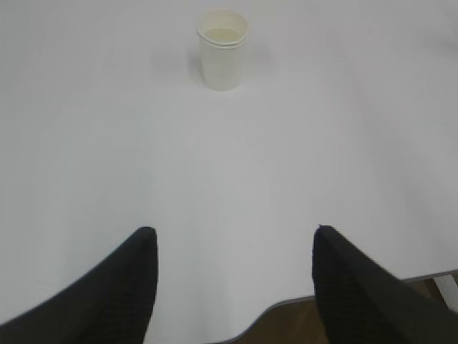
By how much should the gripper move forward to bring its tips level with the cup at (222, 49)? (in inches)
Approximately 14.1 inches
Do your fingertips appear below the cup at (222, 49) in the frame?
Yes
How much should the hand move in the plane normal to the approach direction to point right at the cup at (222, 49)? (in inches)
Left 0.5 inches and up 1.7 inches
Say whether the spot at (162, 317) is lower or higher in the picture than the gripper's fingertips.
Lower
